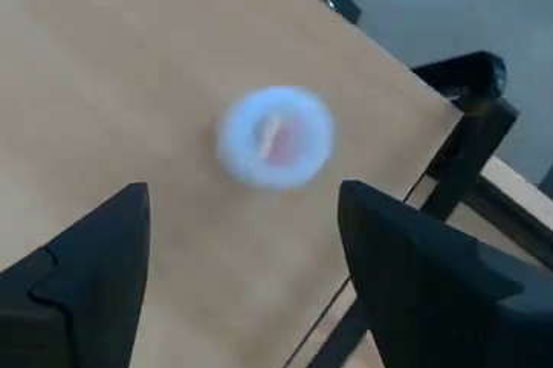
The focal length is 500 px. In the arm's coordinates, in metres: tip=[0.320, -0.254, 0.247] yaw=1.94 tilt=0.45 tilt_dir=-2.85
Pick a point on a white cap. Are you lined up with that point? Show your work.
White cap: at (278, 122)
Spot straight below the gripper: (221, 182)
Gap right in the image: about 0.025 m
Gap up in the image: about 0.026 m
Image right, in the arm's axes = (cos(yaw), sin(yaw)) = (cos(1.94), sin(1.94)) = (-0.361, 0.933)
Image up, in the arm's axes = (-sin(yaw), cos(yaw)) = (-0.933, -0.361)
Move = gap right * image right + gap up * image up = 0.025 * (-0.361, 0.933) + 0.026 * (-0.933, -0.361) = (-0.033, 0.014) m
Target = tip + move = (0.320, -0.254) + (-0.033, 0.014) = (0.287, -0.240) m
Distance to move = sqrt((-0.033)^2 + 0.014^2) = 0.036 m
Lined up (within 0.02 m)? 0.036 >= 0.02, so no
